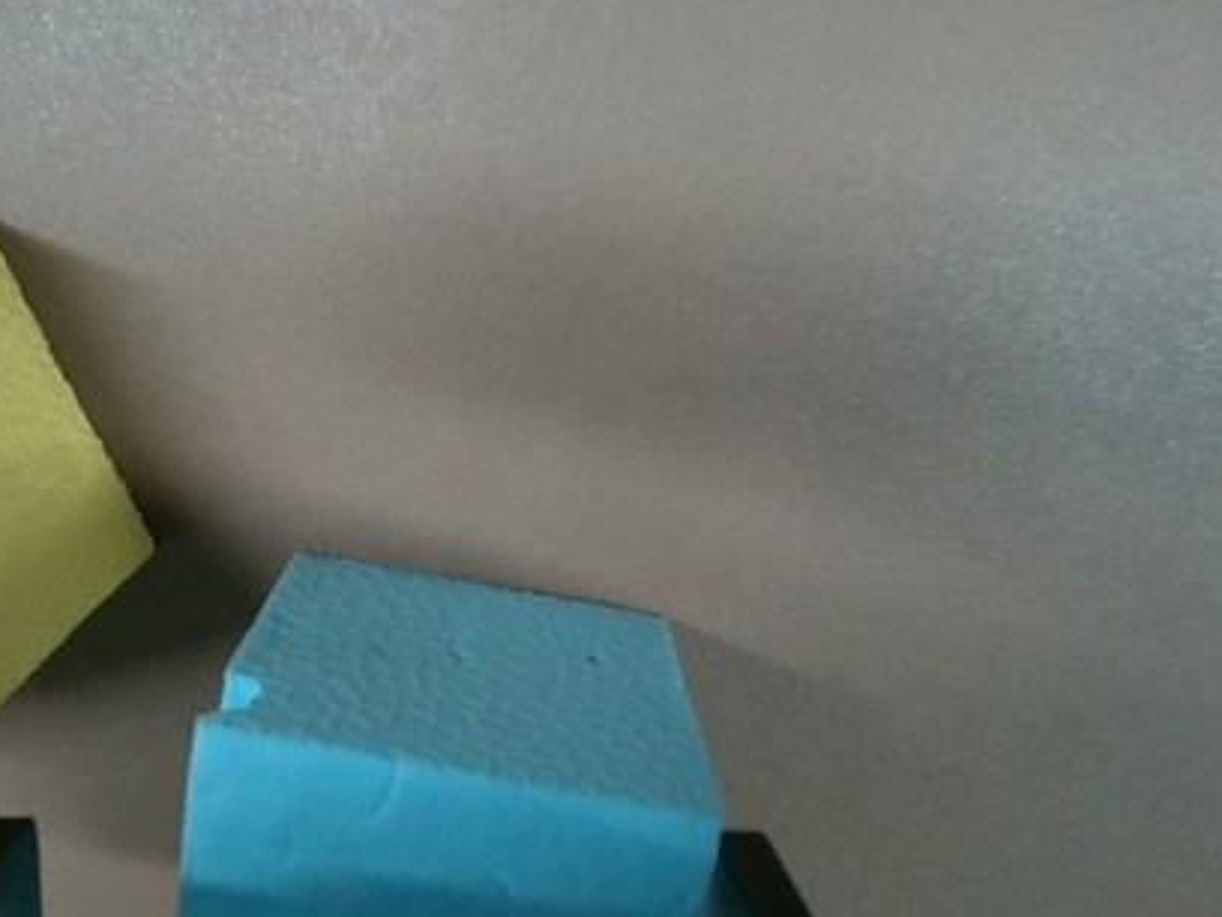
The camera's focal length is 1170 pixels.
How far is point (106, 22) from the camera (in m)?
0.168
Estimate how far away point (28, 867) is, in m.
0.149
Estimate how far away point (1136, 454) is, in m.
0.170
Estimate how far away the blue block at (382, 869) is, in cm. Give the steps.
Real size ≈ 5.8 cm
Edges: (185, 852), (701, 898)
Apparent size = sqrt((701 - 185)^2 + (898 - 852)^2) = 518 px
Distance = focal length * real size / apparent size = 1170 * 5.8 / 518 = 13.1 cm
